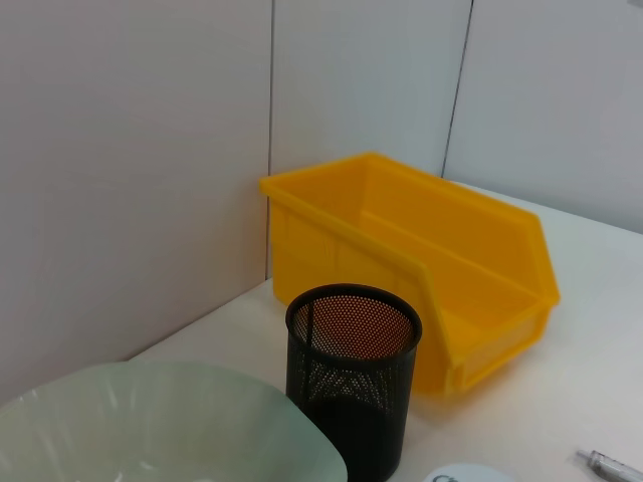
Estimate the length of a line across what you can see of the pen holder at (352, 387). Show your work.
Real size ~ 7.6 cm
Edge pixels: (286, 382), (411, 382)
Size in pixels = 411 - 286 = 125 px
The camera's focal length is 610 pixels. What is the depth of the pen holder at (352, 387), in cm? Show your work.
Depth = focal length * real size / size in pixels = 610 * 7.6 / 125 = 37.1 cm
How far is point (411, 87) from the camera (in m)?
0.73
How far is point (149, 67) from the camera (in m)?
0.41
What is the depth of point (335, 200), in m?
0.58
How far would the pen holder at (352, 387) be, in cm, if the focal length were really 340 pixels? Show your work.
Depth = focal length * real size / size in pixels = 340 * 7.6 / 125 = 20.7 cm
